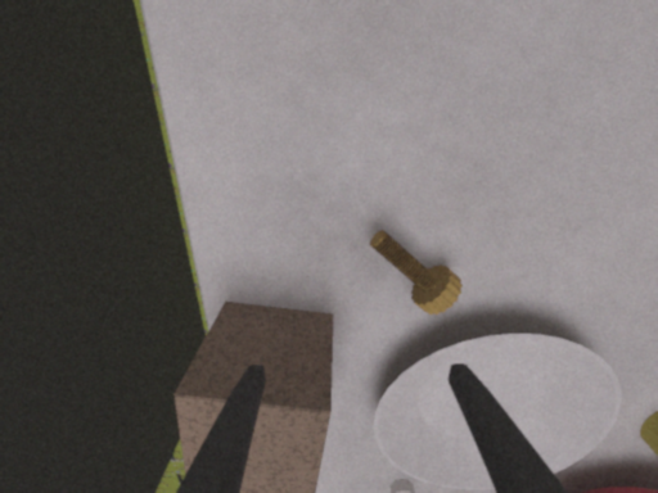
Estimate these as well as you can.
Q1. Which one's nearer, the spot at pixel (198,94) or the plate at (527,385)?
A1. It looks like the spot at pixel (198,94) is nearer.

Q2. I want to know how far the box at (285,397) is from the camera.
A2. Close to 0.151 m.

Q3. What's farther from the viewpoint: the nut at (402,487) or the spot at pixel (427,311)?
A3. Looks like the nut at (402,487).

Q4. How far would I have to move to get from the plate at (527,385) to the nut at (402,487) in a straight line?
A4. It's about 0.155 m.

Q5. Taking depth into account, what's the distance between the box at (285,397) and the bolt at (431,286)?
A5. Roughly 0.097 m in a straight line.

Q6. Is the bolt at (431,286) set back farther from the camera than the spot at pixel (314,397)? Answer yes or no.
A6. yes

